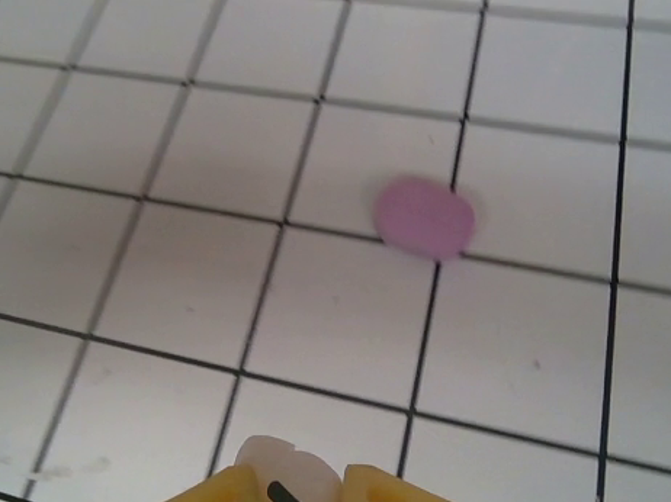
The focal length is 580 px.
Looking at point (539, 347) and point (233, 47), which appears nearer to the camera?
point (539, 347)

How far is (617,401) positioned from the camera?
1.026 feet

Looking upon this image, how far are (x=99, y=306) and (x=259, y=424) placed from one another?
12.8cm

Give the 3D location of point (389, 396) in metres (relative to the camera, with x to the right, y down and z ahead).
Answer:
(0.030, 0.081, 0.318)

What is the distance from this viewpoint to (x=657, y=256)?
0.349 metres

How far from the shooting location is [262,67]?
0.426m

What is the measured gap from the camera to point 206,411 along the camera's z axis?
317 millimetres

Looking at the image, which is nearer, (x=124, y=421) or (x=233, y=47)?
(x=124, y=421)

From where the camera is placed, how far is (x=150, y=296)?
1.149ft

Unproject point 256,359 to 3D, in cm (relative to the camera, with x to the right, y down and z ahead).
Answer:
(-4.7, 6.3, 33.0)

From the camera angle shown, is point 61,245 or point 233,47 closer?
point 61,245

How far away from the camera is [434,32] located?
43.2cm

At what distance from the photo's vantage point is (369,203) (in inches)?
14.65

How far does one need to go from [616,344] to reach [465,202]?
0.115 meters

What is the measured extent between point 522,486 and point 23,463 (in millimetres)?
275

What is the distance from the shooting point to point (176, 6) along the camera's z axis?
45.8cm

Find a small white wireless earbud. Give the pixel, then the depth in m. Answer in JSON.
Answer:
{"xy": [279, 485], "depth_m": 0.083}

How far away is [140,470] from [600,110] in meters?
0.365
